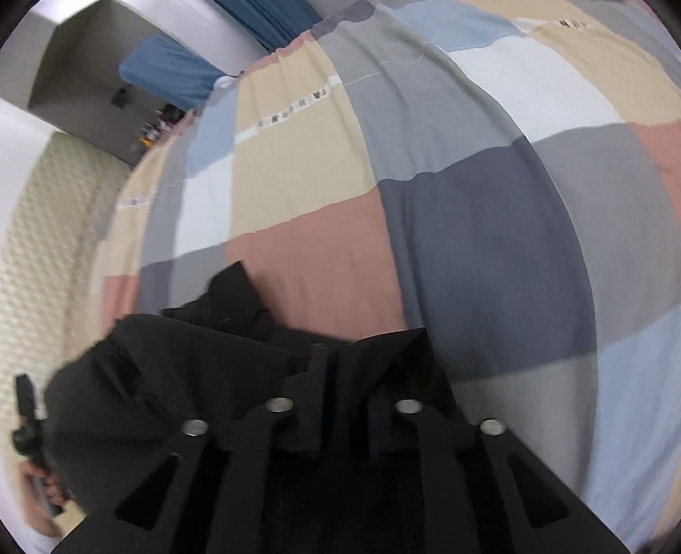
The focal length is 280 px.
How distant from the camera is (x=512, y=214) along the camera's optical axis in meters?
0.17

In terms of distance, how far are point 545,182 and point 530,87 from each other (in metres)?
0.13

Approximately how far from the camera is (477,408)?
0.15 meters

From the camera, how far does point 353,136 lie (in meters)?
0.29

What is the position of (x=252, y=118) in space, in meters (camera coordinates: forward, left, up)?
(0.430, 0.162, 0.294)

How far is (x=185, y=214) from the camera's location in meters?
0.47

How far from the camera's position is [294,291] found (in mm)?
288

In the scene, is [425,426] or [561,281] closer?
[425,426]

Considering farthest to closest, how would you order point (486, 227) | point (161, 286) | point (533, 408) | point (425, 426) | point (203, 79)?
point (203, 79), point (161, 286), point (486, 227), point (533, 408), point (425, 426)

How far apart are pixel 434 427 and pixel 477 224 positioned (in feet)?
0.55

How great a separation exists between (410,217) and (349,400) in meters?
0.18

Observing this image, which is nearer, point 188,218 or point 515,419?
point 515,419

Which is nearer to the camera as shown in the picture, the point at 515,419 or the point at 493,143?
the point at 515,419

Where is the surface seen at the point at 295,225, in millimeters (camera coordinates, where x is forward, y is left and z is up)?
(310, 51, 60)

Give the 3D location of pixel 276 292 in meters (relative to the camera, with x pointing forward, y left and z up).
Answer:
(0.301, 0.072, -0.017)

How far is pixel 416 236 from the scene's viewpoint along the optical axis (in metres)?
0.22

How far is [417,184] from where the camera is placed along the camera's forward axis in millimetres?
233

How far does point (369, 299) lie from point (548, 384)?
0.16m

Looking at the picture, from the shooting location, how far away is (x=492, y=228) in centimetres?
18.2

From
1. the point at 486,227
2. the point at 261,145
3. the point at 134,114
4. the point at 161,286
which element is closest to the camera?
the point at 486,227

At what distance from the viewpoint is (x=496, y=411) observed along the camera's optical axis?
0.14 meters

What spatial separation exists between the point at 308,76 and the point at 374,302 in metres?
0.40
